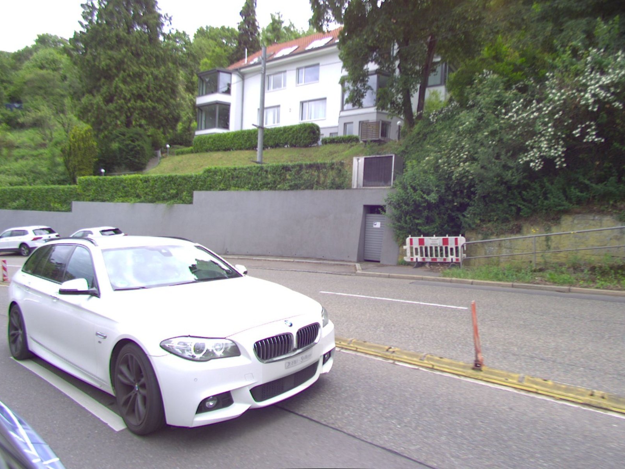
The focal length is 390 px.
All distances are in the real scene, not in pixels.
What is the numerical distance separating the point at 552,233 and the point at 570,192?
1.22 metres

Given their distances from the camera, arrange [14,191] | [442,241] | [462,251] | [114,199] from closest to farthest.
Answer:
[442,241] → [462,251] → [114,199] → [14,191]

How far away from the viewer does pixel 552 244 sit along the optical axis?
1111cm

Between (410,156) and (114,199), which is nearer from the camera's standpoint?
(410,156)

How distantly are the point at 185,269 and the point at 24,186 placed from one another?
126ft

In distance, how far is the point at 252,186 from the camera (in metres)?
19.9

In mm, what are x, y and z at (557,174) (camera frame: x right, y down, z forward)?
(7811, -1864, 12099)

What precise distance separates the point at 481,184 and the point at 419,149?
4.42 m

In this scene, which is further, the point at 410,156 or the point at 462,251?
the point at 410,156

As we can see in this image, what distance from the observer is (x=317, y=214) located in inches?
661

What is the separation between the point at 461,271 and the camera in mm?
10996

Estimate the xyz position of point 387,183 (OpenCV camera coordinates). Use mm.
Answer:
(3007, -1997, 15468)

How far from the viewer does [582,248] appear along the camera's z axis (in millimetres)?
10612

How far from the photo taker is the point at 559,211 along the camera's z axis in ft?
36.3

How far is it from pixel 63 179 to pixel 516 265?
39153 mm

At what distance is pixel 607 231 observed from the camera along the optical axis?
1025cm

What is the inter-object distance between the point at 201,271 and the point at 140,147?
107 feet

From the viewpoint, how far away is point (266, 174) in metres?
19.6

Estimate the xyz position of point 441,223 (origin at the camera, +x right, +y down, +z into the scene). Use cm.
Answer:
(468, -38, 1394)

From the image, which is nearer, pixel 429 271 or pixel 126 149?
pixel 429 271

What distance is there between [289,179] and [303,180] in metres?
1.40

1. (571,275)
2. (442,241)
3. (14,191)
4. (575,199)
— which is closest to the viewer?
(571,275)

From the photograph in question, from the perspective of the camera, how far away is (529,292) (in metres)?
8.60
